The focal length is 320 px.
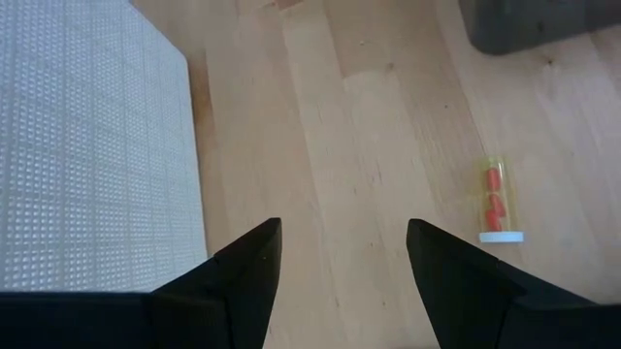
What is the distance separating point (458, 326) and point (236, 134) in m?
0.293

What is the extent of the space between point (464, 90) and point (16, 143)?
1.012 ft

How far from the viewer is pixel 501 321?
0.198 feet

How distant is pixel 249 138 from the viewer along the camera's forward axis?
1.068 feet

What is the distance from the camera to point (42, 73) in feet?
0.603

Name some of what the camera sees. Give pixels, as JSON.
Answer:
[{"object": "small clear vial", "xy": [501, 202]}]

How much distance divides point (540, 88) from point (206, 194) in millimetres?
317

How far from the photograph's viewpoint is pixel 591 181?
232 millimetres

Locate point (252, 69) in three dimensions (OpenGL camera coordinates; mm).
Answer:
(-66, 119, -343)

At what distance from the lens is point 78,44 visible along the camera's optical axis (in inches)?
8.47

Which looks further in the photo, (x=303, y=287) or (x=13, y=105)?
(x=303, y=287)

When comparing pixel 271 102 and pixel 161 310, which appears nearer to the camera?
pixel 161 310

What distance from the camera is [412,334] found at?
0.797 feet

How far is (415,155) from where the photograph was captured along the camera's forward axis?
273 millimetres

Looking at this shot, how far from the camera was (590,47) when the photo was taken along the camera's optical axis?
0.801 feet

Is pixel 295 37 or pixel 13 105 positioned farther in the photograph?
pixel 295 37

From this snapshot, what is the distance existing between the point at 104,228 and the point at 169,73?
0.607 feet

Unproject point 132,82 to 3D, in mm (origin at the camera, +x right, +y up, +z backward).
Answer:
(-151, 79, -261)
